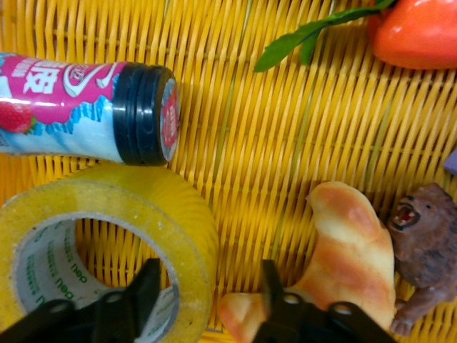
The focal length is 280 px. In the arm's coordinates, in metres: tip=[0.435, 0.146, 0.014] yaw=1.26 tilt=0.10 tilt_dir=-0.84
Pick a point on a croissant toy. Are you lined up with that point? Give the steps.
Croissant toy: at (350, 250)
Going straight down, the gripper lands at: (212, 273)
Offset right in the image ~ 0.074 m
Offset up in the image ~ 0.023 m
Image right, in the arm's axes = (cos(yaw), sin(yaw)) = (cos(1.26), sin(1.26)) = (0.306, 0.952)
Image up, in the arm's axes = (-sin(yaw), cos(yaw)) = (-0.952, 0.306)
Move = offset right * image right + offset up * image up = 0.074 * (0.306, 0.952) + 0.023 * (-0.952, 0.306) = (0.001, 0.077) m
New position = tip + move = (0.435, 0.146) + (0.001, 0.077) = (0.436, 0.223) m
Length of the move = sqrt(0.001**2 + 0.077**2) = 0.077 m
Lined up (within 0.02 m)? 0.077 >= 0.02, so no
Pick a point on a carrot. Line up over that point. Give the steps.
Carrot: at (420, 33)
Going straight down, the gripper lands at: (212, 273)
Offset right in the image ~ 0.092 m
Offset up in the image ~ 0.124 m
Image right, in the arm's axes = (cos(yaw), sin(yaw)) = (cos(1.26), sin(1.26)) = (0.306, 0.952)
Image up, in the arm's axes = (-sin(yaw), cos(yaw)) = (-0.952, 0.306)
Move = offset right * image right + offset up * image up = 0.092 * (0.306, 0.952) + 0.124 * (-0.952, 0.306) = (-0.090, 0.126) m
New position = tip + move = (0.435, 0.146) + (-0.090, 0.126) = (0.345, 0.272) m
Length of the move = sqrt((-0.090)**2 + 0.126**2) = 0.155 m
Already lined up (within 0.02 m)? 0.155 >= 0.02, so no
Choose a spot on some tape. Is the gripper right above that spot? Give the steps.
Tape: at (171, 215)
Going straight down, the gripper lands at: (212, 273)
Offset right in the image ~ -0.013 m
Offset up in the image ~ 0.048 m
Image right, in the arm's axes = (cos(yaw), sin(yaw)) = (cos(1.26), sin(1.26)) = (0.306, 0.952)
Image up, in the arm's axes = (-sin(yaw), cos(yaw)) = (-0.952, 0.306)
Move = offset right * image right + offset up * image up = -0.013 * (0.306, 0.952) + 0.048 * (-0.952, 0.306) = (-0.050, 0.002) m
New position = tip + move = (0.435, 0.146) + (-0.050, 0.002) = (0.385, 0.148) m
Length of the move = sqrt((-0.050)**2 + 0.002**2) = 0.050 m
Lined up (within 0.02 m)? 0.050 >= 0.02, so no
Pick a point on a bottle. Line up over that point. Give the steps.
Bottle: at (86, 113)
Going straight down, the gripper lands at: (212, 273)
Offset right in the image ~ -0.046 m
Offset up in the image ~ 0.092 m
Image right, in the arm's axes = (cos(yaw), sin(yaw)) = (cos(1.26), sin(1.26)) = (0.306, 0.952)
Image up, in the arm's axes = (-sin(yaw), cos(yaw)) = (-0.952, 0.306)
Move = offset right * image right + offset up * image up = -0.046 * (0.306, 0.952) + 0.092 * (-0.952, 0.306) = (-0.102, -0.016) m
New position = tip + move = (0.435, 0.146) + (-0.102, -0.016) = (0.333, 0.130) m
Length of the move = sqrt((-0.102)**2 + (-0.016)**2) = 0.103 m
Already lined up (within 0.02 m)? 0.103 >= 0.02, so no
